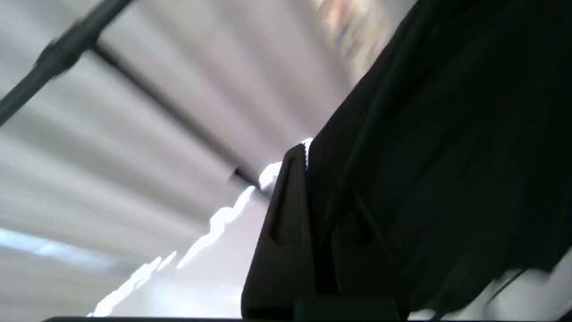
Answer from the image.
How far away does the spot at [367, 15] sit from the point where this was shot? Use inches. 20.5 inches
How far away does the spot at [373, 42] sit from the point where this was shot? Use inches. 22.3 inches
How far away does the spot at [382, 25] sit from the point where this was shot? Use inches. 20.9 inches
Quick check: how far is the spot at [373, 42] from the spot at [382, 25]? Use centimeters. 4.0 centimeters
